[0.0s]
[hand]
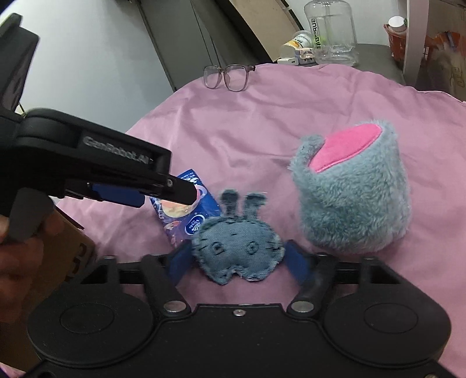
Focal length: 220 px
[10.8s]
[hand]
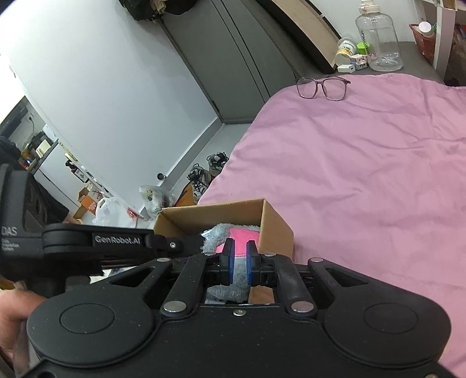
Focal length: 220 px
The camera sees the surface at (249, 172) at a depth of 38.5 centimetres.
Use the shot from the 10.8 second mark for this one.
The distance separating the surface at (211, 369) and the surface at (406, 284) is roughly 22.6 centimetres.
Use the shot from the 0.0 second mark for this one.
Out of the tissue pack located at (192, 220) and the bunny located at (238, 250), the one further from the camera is the tissue pack.
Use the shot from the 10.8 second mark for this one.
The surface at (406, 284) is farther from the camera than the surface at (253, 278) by 6.7 centimetres.
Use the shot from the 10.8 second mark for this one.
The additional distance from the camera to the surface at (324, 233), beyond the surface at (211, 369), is 21.7 centimetres.
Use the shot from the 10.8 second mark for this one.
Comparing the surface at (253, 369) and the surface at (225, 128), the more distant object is the surface at (225, 128).
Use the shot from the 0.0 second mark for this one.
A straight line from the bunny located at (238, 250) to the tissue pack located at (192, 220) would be 4.8 centimetres long.
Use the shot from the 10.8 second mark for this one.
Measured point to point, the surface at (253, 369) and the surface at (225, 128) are 162.5 centimetres apart.
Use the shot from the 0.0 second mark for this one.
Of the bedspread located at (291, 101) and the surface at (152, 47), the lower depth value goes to the bedspread located at (291, 101).
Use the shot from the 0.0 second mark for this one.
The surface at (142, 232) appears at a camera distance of 19.9 centimetres.
